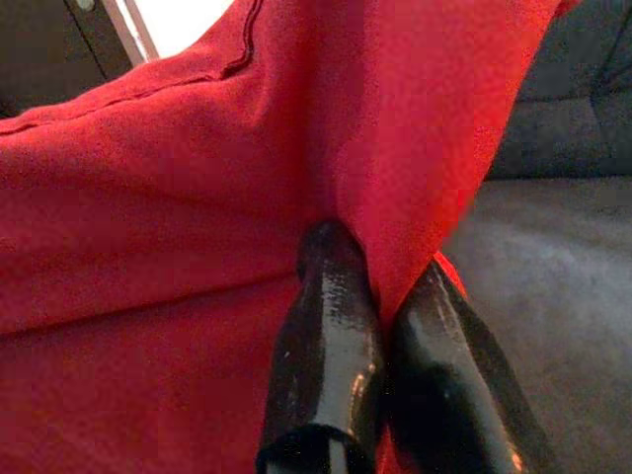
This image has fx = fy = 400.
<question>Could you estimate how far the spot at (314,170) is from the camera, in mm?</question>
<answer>95 mm</answer>
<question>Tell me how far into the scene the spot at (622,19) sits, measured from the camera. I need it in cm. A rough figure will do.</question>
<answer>54 cm</answer>
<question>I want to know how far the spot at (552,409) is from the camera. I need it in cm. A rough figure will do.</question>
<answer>33 cm</answer>
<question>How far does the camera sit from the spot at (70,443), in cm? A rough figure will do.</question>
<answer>11 cm</answer>
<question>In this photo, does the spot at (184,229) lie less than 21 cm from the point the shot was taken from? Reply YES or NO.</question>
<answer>YES</answer>
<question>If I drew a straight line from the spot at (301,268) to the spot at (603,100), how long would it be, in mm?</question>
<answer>683 mm</answer>
